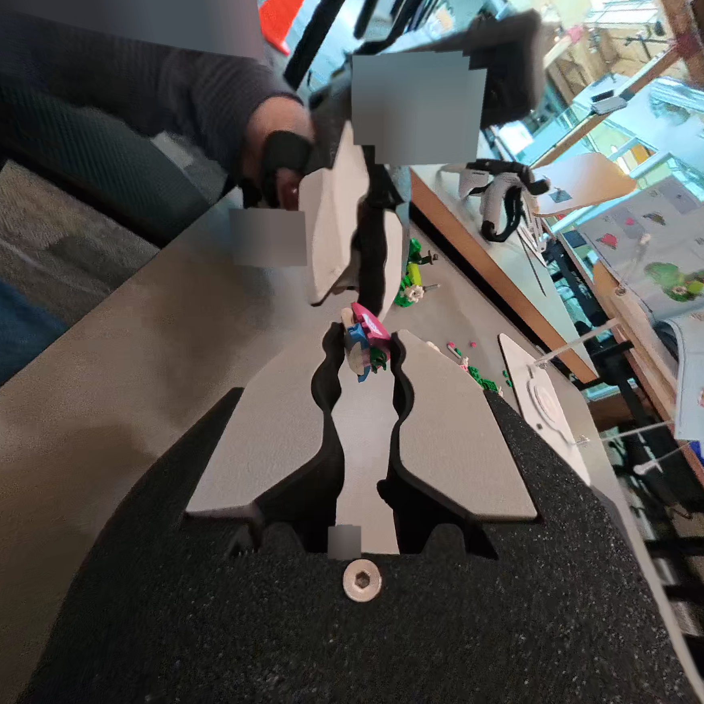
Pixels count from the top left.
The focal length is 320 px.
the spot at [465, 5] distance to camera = 4.332 metres.
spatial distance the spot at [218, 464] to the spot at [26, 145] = 0.266 metres.
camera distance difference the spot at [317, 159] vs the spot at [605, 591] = 0.093 metres.
